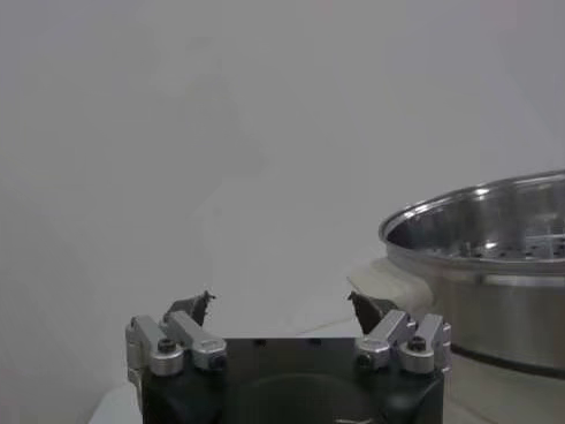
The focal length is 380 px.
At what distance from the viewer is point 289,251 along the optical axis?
2.212ft

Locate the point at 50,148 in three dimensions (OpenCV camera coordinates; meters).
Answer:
(-0.376, -0.103, 0.588)

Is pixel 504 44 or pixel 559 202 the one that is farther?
pixel 504 44

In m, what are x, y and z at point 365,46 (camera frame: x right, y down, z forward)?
(0.135, -0.270, 0.628)

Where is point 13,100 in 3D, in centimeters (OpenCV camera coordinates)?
(-42.5, -17.5, 56.8)

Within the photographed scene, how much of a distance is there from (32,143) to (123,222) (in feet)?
0.622

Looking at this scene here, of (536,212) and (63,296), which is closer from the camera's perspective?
(536,212)

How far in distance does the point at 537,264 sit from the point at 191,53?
1.799ft

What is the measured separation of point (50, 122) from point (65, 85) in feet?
0.208

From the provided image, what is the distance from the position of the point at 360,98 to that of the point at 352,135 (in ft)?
0.202

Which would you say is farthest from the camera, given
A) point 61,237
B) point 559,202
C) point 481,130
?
point 481,130

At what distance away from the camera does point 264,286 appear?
2.233 ft

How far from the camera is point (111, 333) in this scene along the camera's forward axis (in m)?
0.656

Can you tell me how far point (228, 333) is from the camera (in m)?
0.690

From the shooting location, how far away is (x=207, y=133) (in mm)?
619

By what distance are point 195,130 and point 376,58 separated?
32.3 centimetres

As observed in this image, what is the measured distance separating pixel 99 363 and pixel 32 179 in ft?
1.129

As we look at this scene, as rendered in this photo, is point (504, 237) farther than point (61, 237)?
No

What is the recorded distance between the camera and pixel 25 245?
1.997 ft

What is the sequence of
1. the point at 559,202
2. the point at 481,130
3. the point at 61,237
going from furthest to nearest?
the point at 481,130 → the point at 61,237 → the point at 559,202

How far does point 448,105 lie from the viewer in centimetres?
66.1

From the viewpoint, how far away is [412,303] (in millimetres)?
288

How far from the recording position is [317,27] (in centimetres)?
61.3
